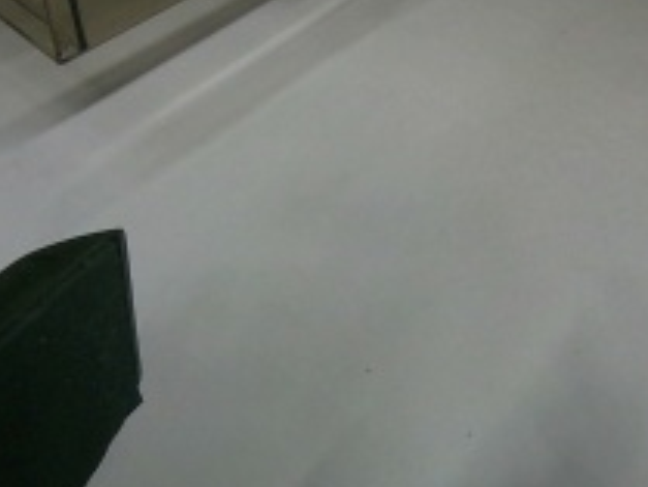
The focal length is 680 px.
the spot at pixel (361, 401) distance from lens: 147 millimetres
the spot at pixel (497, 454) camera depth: 140 millimetres
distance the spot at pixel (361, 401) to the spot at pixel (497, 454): 31 millimetres
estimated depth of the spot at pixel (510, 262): 171 millimetres
